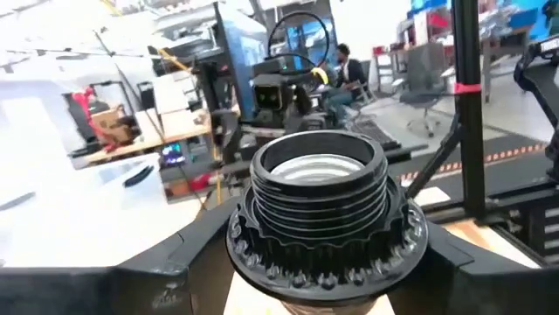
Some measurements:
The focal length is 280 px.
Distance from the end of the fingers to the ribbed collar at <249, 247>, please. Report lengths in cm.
about 3.6cm

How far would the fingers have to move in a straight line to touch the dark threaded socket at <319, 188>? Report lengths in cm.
about 4.0cm

